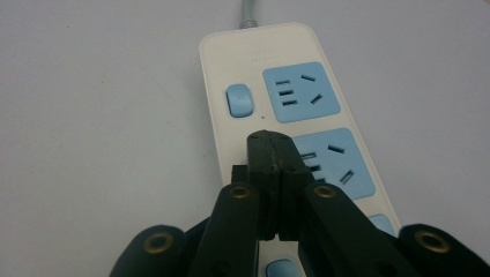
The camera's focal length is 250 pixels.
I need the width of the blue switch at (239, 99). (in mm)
Around 12 mm across.
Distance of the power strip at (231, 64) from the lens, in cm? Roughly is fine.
Estimated at 14 cm.
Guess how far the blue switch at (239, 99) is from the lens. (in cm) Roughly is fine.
I'd say 13 cm.
